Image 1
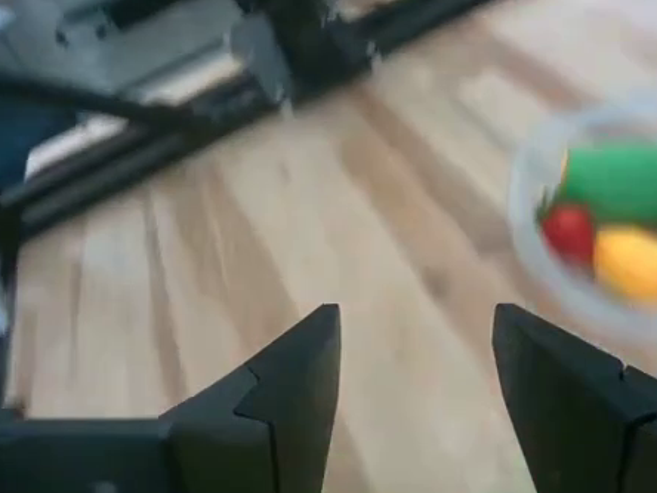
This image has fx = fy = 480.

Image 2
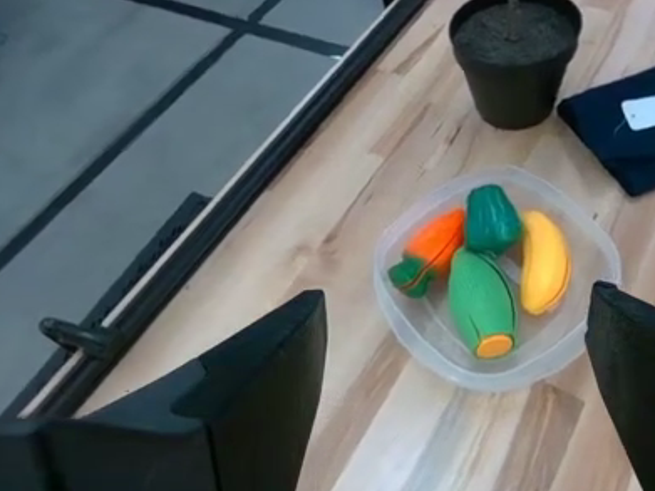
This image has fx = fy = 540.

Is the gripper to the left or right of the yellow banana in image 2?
left
